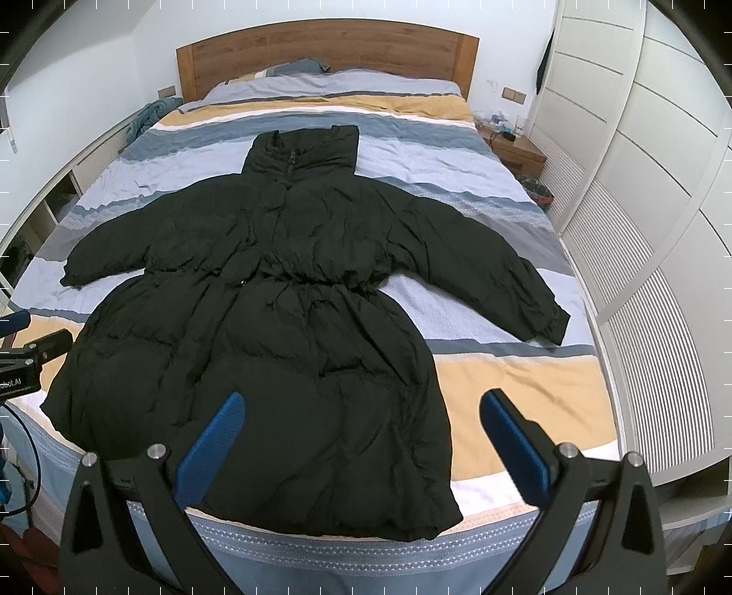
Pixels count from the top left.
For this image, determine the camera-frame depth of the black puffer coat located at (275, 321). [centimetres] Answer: 32.1cm
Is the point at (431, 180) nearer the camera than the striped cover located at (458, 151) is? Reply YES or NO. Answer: YES
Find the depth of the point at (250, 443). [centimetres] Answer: 23.0cm
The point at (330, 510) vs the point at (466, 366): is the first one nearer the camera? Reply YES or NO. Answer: YES
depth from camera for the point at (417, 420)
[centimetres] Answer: 29.3cm
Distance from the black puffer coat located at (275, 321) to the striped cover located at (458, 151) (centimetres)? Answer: 86.7cm
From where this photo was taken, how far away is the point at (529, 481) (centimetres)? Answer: 6.1cm
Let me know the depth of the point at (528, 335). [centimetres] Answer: 39.7cm
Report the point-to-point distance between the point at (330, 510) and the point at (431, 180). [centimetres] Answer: 72.3cm
